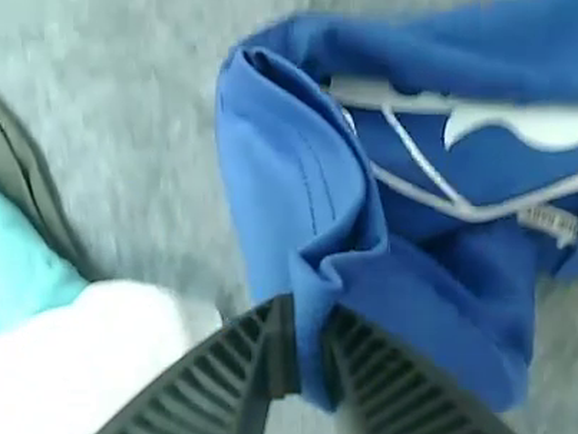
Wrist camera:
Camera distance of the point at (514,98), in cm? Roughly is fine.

23 centimetres

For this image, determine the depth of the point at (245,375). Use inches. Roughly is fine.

4 inches

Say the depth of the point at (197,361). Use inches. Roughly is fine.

4 inches

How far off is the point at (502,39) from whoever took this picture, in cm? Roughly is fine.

25 centimetres

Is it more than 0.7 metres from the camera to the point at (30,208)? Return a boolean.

False

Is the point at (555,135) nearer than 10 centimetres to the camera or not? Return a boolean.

False

